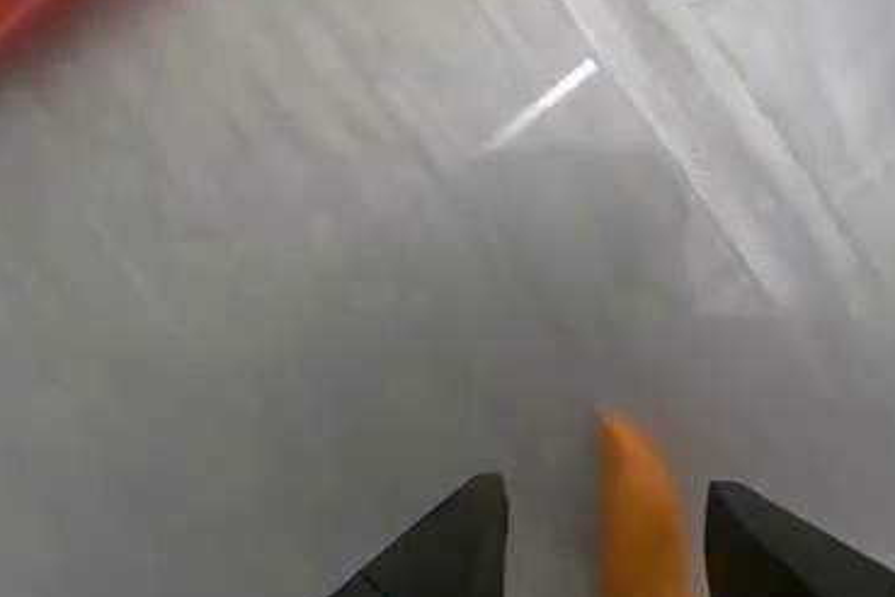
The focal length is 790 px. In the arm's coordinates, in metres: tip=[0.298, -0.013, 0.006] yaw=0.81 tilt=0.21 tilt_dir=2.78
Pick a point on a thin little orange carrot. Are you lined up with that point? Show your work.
Thin little orange carrot: pixel (634, 593)
Spot straight below the gripper: (613, 499)
Offset right in the picture ≈ 0.003 m
Offset up in the picture ≈ -0.015 m
Picture right, in the arm's axes = (cos(yaw), sin(yaw)) = (cos(0.81), sin(0.81)) = (0.689, 0.724)
Picture up, in the arm's axes = (-sin(yaw), cos(yaw)) = (-0.724, 0.689)
Move = offset right × picture right + offset up × picture up = 0.003 × (0.689, 0.724) + (-0.015) × (-0.724, 0.689) = (0.013, -0.008) m
Goal = tip + move = (0.298, -0.013) + (0.013, -0.008) = (0.311, -0.021) m
Length of the move = √(0.013² + (-0.008)²) = 0.015 m
Lined up (within 0.02 m)? 0.015 < 0.02, so yes
